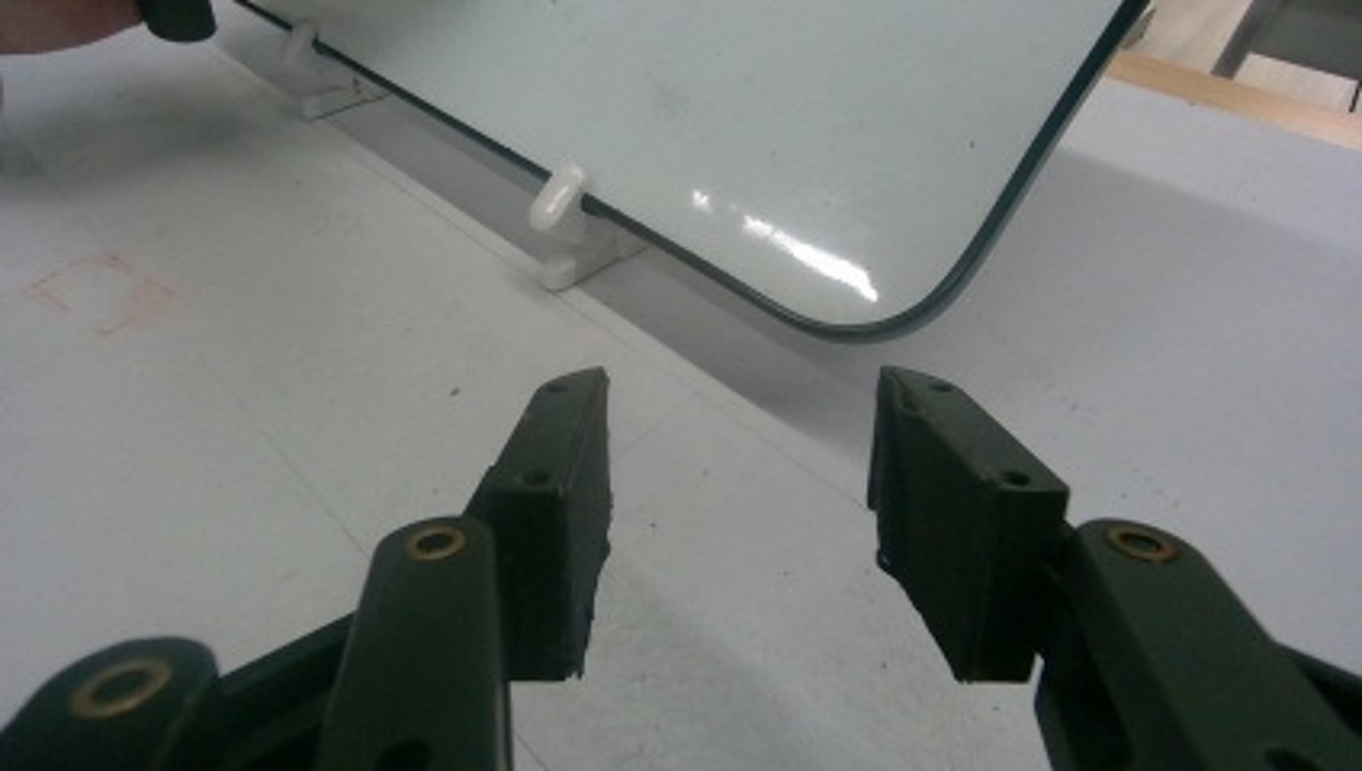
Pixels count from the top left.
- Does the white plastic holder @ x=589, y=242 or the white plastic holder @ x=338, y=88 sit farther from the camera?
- the white plastic holder @ x=338, y=88
